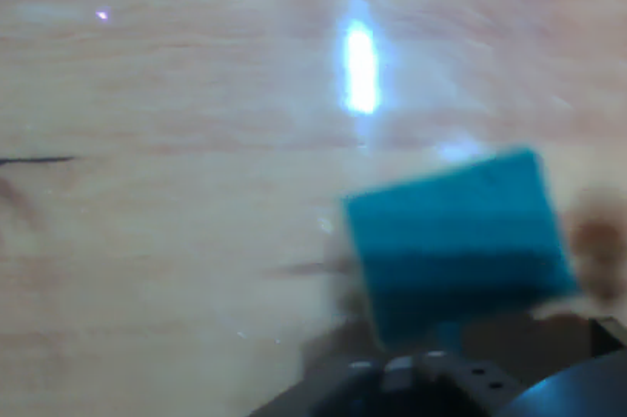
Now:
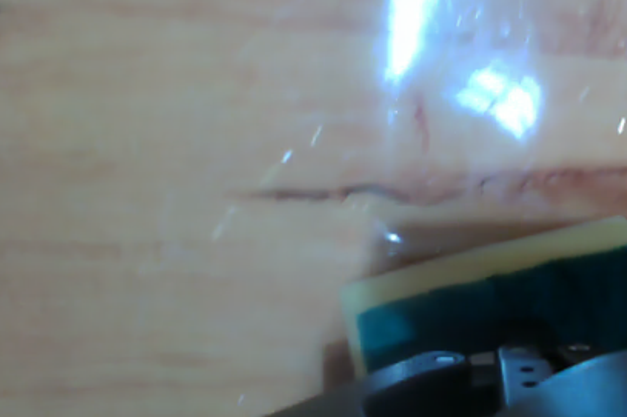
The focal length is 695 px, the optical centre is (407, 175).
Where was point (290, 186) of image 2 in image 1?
[302, 261]
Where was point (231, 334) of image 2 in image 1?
[271, 374]
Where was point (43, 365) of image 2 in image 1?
[133, 415]
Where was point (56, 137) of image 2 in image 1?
[126, 247]
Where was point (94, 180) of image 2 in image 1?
[158, 275]
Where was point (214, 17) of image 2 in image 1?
[234, 147]
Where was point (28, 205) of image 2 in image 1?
[110, 299]
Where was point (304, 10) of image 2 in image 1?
[298, 135]
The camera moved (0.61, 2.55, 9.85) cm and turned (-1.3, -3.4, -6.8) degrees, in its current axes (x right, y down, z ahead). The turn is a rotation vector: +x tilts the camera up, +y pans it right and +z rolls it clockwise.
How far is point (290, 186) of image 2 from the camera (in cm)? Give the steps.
Same point in image 1: (302, 261)
Lens distortion: small
Without the rotation = (302, 261) rotated by (1.3, 3.4, 6.8) degrees = (336, 234)
Parallax in y = 234 - 186 = 48 px
Pixels from centre = 234 - 175 = 59 px
Depth = (focal length · move down - pixels from centre · move ahead) / parallax = (695 · 2.55 - 59 · 9.85) / 48 = (1772.25 - 581.15) / 48 = 1191.1 / 48 = 24.8 cm
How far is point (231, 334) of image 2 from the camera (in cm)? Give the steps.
Same point in image 1: (271, 374)
Lens distortion: small
Without the rotation = (271, 374) rotated by (1.3, 3.4, 6.8) degrees = (293, 340)
Parallax in x = 293 - 231 = 62 px
Pixels from centre = 293 - 407 = -114 px
Depth = (focal length · move right - pixels from centre · move ahead) / parallax = (695 · 0.61 - (-114) · 9.85) / 62 = (423.95 - (-1122.9)) / 62 = 1546.85 / 62 = 24.9 cm
